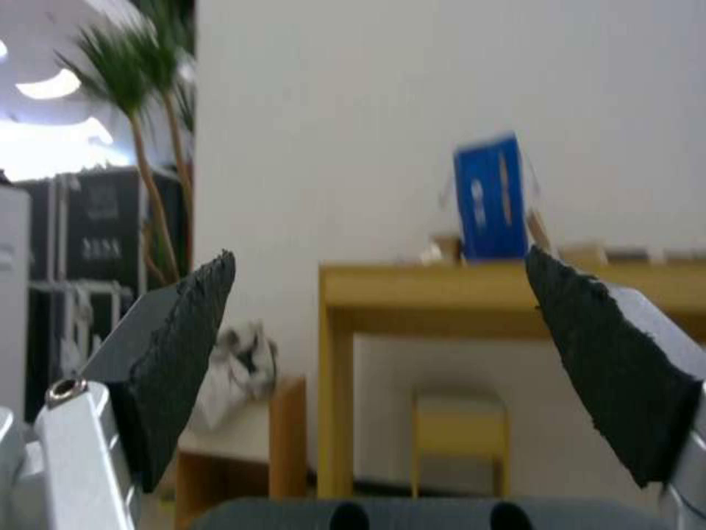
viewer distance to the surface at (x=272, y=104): 1.86 m.
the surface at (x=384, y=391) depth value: 1.61 m.
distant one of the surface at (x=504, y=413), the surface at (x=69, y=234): The surface at (x=69, y=234).
